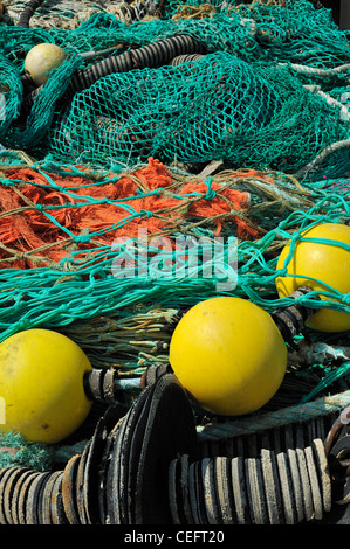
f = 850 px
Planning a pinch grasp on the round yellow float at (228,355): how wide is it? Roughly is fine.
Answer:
Close to 0.2m.
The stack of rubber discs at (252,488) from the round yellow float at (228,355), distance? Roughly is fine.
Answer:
It comes to 0.2m.
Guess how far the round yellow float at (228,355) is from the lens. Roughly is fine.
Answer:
I'd estimate 1.4m.
